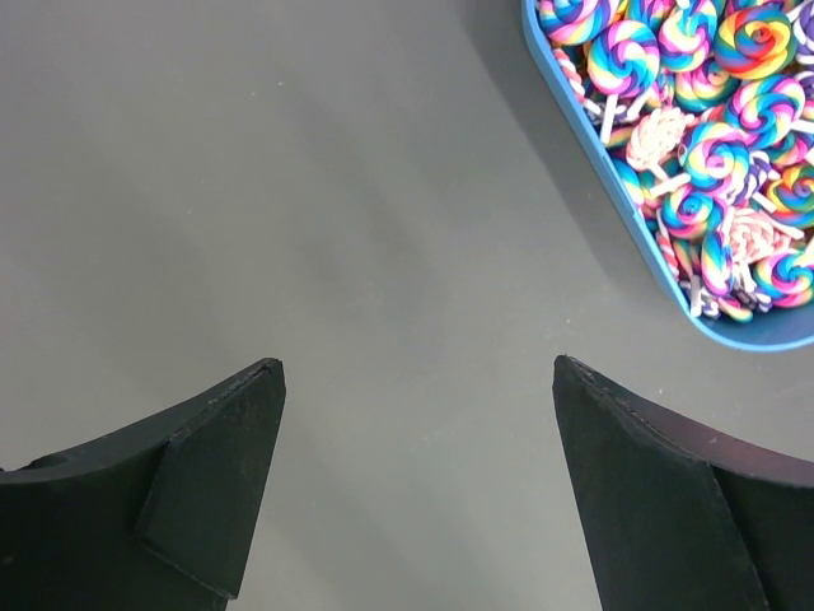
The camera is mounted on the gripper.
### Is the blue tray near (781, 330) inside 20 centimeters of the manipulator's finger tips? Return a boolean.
true

